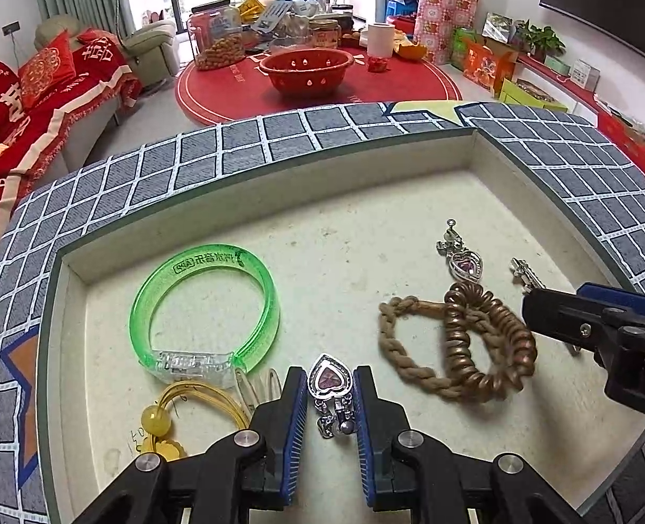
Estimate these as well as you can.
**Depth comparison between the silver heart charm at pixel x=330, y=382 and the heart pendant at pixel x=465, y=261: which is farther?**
The heart pendant

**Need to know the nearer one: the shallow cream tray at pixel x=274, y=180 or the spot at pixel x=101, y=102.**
The shallow cream tray at pixel x=274, y=180

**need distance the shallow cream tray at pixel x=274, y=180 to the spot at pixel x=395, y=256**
About 79 mm

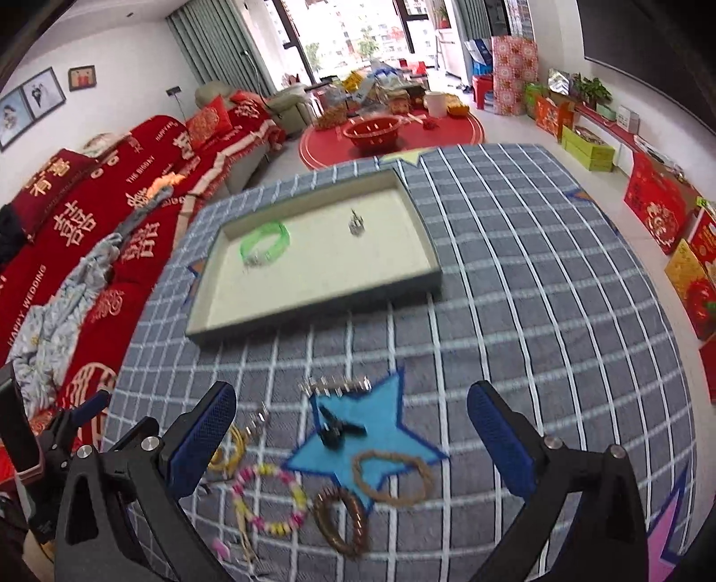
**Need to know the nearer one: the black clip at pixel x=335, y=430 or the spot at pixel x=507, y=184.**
The black clip at pixel x=335, y=430

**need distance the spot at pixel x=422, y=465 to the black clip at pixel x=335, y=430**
About 72 mm

